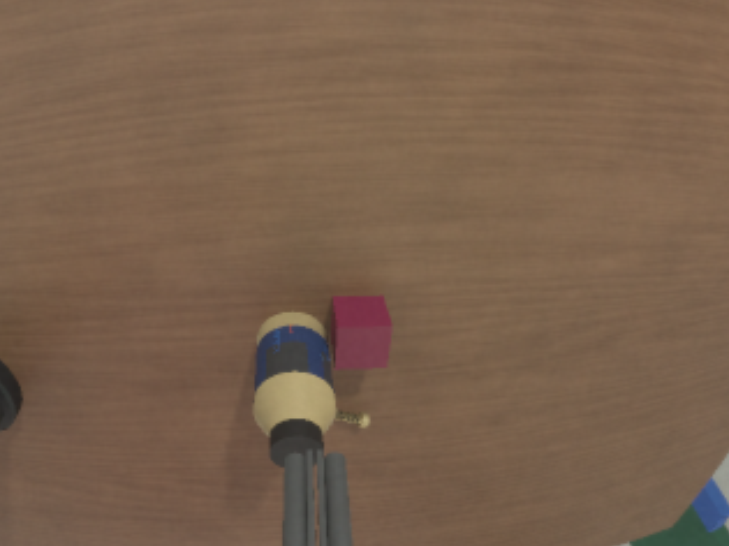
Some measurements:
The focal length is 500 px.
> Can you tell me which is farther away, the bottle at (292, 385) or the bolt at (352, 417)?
The bolt
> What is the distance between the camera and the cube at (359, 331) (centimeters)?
Approximately 30.2 centimeters
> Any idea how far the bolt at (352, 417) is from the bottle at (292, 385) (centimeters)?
Approximately 12.4 centimeters
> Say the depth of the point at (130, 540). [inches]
Approximately 18.2 inches
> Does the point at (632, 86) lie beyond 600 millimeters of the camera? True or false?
False
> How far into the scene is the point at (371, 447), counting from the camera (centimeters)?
Approximately 41.4 centimeters
